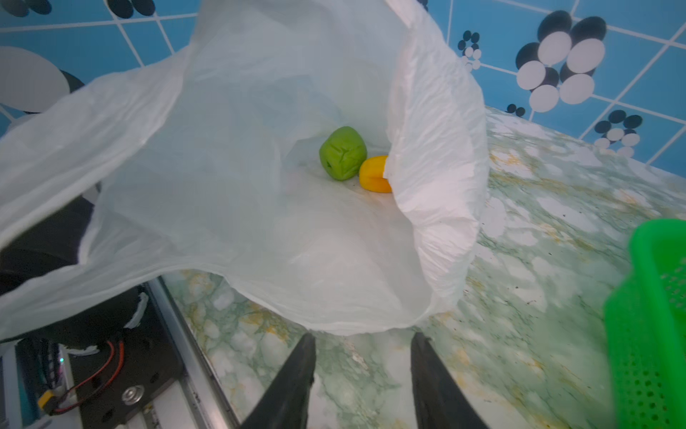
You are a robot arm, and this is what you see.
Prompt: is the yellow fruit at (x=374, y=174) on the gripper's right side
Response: yes

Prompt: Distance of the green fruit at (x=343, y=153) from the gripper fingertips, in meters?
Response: 0.297 m.

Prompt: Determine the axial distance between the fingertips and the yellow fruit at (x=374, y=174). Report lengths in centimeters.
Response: 28.6 cm.

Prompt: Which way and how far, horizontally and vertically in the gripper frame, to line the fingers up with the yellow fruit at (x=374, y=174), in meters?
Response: Right: 0.024 m; down: 0.035 m.

